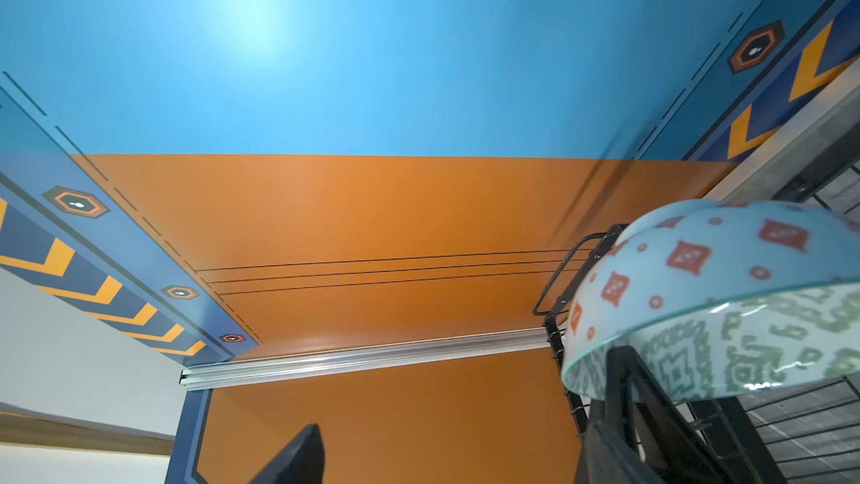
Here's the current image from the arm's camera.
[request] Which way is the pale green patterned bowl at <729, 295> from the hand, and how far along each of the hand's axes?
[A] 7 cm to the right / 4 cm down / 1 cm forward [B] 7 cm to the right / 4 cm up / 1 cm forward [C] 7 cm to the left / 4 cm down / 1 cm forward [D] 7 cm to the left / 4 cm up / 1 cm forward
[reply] [B] 7 cm to the right / 4 cm up / 1 cm forward
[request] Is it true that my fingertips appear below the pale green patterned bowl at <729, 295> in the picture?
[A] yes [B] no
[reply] [A] yes
